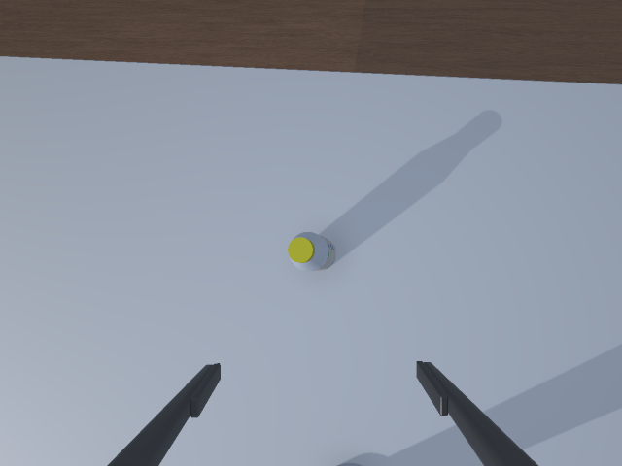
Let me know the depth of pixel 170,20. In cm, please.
174.9 centimeters
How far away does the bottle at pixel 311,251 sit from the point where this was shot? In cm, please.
41.0 centimeters
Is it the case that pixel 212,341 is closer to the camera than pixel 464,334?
no
